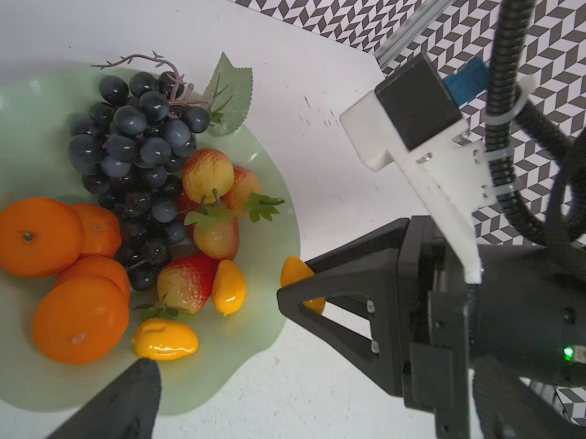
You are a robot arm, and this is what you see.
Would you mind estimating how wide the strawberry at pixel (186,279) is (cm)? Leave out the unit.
3.9

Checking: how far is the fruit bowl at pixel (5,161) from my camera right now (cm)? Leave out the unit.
18.9

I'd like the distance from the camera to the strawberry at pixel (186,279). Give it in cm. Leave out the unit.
23.1

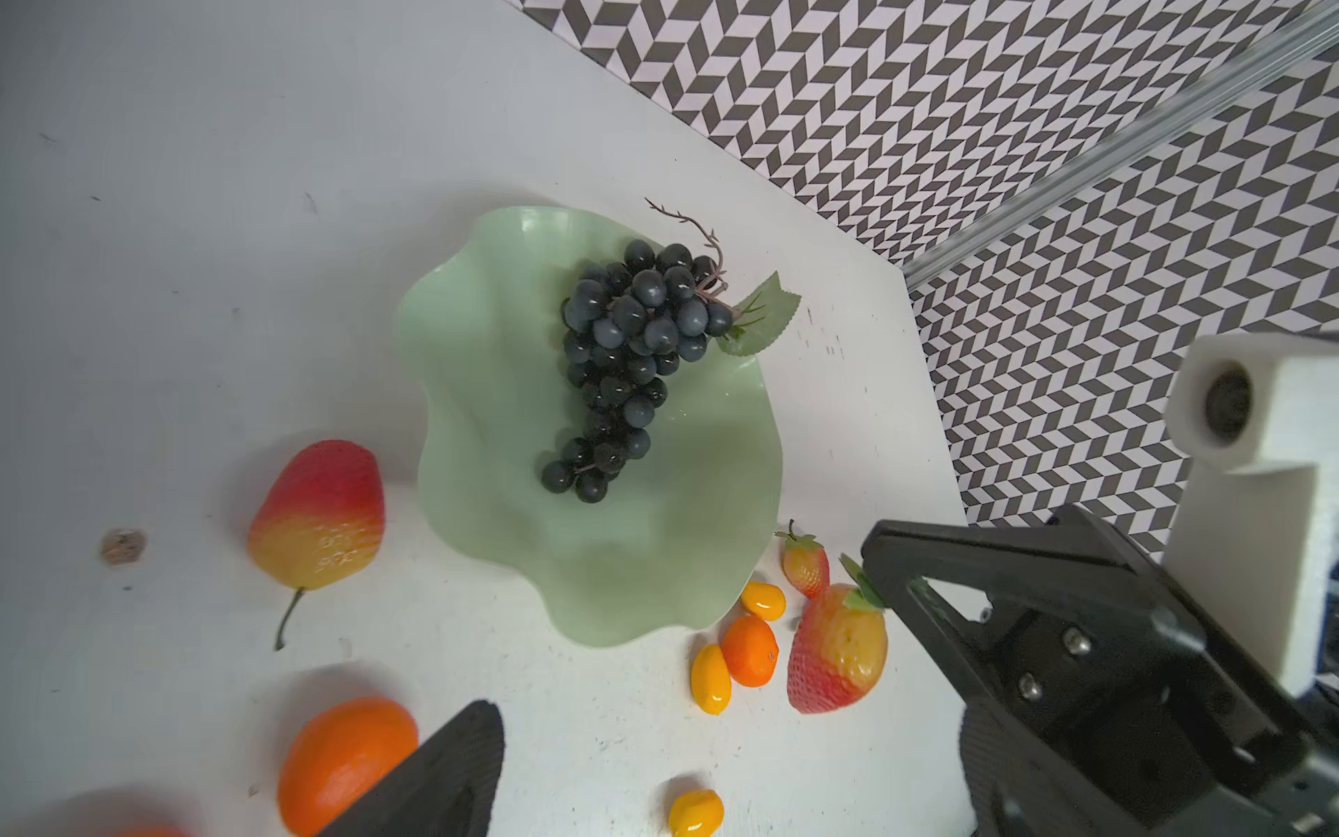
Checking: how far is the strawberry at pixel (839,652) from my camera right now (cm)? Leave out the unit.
17.5

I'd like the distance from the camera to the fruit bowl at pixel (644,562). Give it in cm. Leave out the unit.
27.7

